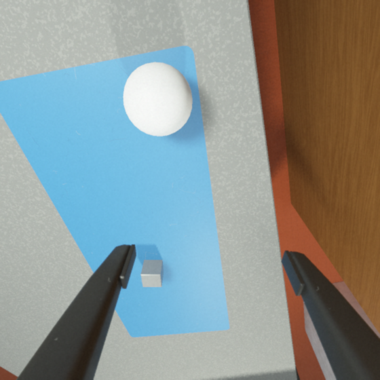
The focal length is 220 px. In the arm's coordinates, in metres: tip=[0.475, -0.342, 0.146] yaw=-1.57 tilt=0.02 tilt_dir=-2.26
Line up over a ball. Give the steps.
Ball: at (157, 99)
Spot straight below the gripper: (198, 129)
Gap right in the picture ≈ -0.038 m
Gap up in the picture ≈ 0.044 m
Picture right, in the arm's axes = (cos(yaw), sin(yaw)) = (cos(-1.57), sin(-1.57)) = (0.001, -1.000)
Picture up, in the arm's axes = (-sin(yaw), cos(yaw)) = (1.000, 0.001)
Move = gap right * picture right + gap up * picture up = -0.038 * (0.001, -1.000) + 0.044 * (1.000, 0.001) = (0.044, 0.038) m
Target = tip + move = (0.475, -0.342) + (0.044, 0.038) = (0.519, -0.304) m
Length of the move = sqrt(0.044^2 + 0.038^2) = 0.058 m
Lined up already (within 0.02 m)? 0.058 >= 0.02, so no
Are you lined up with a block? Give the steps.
Block: at (152, 273)
Spot straight below the gripper: (198, 129)
Gap right in the picture ≈ -0.063 m
Gap up in the picture ≈ -0.226 m
Picture right, in the arm's axes = (cos(yaw), sin(yaw)) = (cos(-1.57), sin(-1.57)) = (0.001, -1.000)
Picture up, in the arm's axes = (-sin(yaw), cos(yaw)) = (1.000, 0.001)
Move = gap right * picture right + gap up * picture up = -0.063 * (0.001, -1.000) + (-0.226) * (1.000, 0.001) = (-0.226, 0.063) m
Target = tip + move = (0.475, -0.342) + (-0.226, 0.063) = (0.249, -0.279) m
Length of the move = sqrt((-0.226)^2 + 0.063^2) = 0.235 m
Lined up (within 0.02 m)? 0.235 >= 0.02, so no
